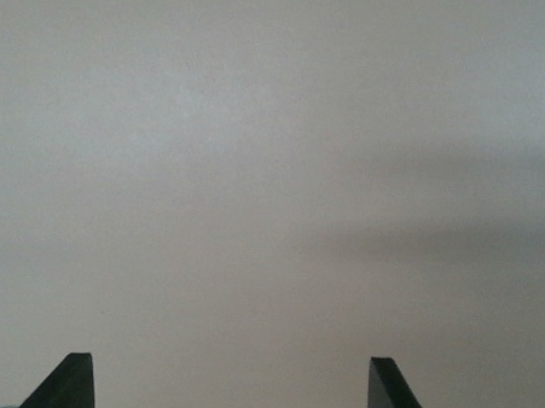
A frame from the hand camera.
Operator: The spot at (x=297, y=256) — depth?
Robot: 58.0 centimetres.
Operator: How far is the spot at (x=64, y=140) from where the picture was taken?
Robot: 58.3 centimetres.
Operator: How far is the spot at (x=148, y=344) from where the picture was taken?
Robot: 61.4 centimetres.
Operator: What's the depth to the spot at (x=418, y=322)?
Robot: 57.9 centimetres.
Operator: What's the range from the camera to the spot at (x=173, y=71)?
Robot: 56.0 centimetres.
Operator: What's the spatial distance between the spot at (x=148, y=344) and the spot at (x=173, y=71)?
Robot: 35.3 centimetres.
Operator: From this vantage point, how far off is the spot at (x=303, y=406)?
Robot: 60.8 centimetres.
